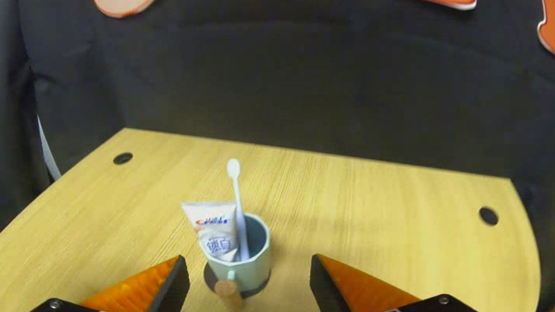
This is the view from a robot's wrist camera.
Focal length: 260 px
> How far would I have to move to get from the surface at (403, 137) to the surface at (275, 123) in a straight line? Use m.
About 0.265 metres.
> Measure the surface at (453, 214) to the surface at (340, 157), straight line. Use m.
About 0.281 metres.
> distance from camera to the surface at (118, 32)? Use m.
About 0.447 metres.
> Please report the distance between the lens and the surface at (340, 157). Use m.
About 0.531 metres.
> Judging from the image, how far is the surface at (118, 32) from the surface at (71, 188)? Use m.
About 0.449 metres.
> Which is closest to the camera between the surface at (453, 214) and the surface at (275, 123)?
The surface at (453, 214).
